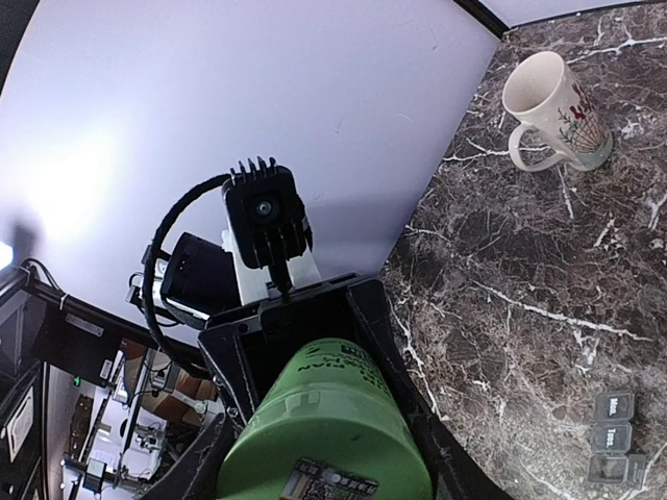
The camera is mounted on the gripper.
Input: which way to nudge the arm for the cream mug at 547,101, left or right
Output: Pretty sure it's right.
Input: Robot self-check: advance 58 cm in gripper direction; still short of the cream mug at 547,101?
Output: No.
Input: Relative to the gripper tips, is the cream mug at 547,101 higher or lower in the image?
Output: The cream mug at 547,101 is higher in the image.
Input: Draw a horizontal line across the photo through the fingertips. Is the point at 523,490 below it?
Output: Yes.
